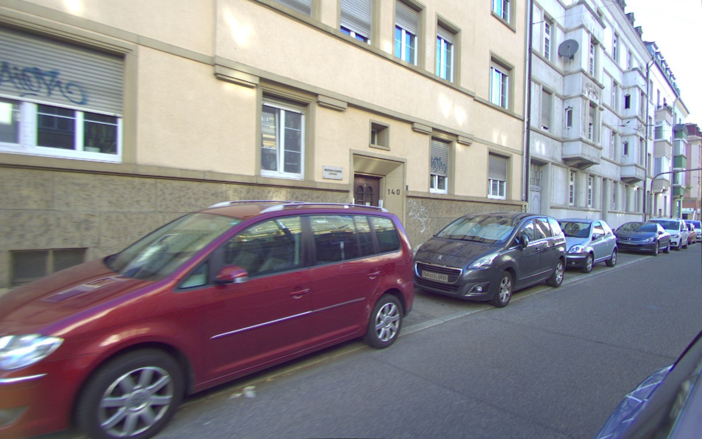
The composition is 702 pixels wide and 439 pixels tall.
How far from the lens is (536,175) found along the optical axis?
700 inches

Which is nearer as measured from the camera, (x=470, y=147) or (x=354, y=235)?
(x=354, y=235)

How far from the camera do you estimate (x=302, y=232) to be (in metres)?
3.57

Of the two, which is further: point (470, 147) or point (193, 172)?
point (470, 147)

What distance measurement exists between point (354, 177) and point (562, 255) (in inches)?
208

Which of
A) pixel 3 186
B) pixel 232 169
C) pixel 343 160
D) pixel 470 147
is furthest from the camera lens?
pixel 470 147

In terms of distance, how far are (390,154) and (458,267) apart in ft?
14.8

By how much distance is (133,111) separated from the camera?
5.93 m

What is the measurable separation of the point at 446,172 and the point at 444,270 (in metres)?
6.16

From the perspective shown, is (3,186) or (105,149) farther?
(105,149)

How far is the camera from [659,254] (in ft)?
50.1

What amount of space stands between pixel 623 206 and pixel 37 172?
105ft

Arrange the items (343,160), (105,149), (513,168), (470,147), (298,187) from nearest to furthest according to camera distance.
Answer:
(105,149)
(298,187)
(343,160)
(470,147)
(513,168)

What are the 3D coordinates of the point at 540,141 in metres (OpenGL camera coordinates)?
(8.83, 3.24, -16.47)

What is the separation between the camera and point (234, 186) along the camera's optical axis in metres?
7.07

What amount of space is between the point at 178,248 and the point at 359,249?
188 cm

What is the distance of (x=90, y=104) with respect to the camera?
5.71 meters

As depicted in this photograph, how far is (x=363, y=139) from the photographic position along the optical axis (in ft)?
30.5

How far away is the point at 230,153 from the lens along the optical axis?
276 inches

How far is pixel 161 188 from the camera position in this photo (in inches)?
244

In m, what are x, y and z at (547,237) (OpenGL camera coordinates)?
(4.19, -0.46, -7.58)

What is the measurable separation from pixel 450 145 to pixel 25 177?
10.8m

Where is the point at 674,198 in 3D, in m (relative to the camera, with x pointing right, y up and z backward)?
(36.03, 1.82, -39.88)
